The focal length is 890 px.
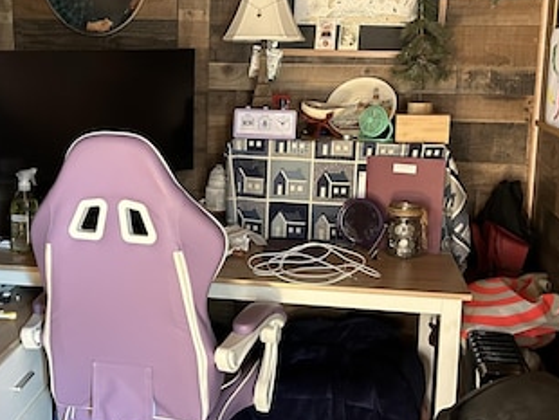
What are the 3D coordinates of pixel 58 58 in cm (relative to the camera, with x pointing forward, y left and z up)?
(279, 71, 49)

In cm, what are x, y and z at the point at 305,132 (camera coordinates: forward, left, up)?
(308, -9, 27)

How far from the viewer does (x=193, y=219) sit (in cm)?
207

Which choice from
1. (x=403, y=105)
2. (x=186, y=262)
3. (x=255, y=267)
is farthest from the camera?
(x=403, y=105)

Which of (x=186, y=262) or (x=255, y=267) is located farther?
(x=255, y=267)

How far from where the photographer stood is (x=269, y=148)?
116 inches

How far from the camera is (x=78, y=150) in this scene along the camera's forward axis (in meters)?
2.04

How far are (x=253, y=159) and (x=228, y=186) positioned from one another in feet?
0.44

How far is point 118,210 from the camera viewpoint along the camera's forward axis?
6.78 feet

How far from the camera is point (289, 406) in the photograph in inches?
110

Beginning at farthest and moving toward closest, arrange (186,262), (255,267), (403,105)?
(403,105)
(255,267)
(186,262)

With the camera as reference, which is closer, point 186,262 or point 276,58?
point 186,262

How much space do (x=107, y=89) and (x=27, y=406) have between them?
41.0 inches

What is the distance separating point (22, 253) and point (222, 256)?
890 millimetres

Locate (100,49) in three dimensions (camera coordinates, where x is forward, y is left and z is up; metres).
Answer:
(3.01, 0.62, 0.55)

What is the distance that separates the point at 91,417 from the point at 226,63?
140 centimetres

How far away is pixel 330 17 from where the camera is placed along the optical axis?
3109 mm

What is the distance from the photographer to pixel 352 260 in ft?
9.07

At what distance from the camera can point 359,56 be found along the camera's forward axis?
3.14m

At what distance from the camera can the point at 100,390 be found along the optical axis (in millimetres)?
2296

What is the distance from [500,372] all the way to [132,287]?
993 mm

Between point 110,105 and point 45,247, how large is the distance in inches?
32.4

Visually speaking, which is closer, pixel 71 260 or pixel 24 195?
pixel 71 260
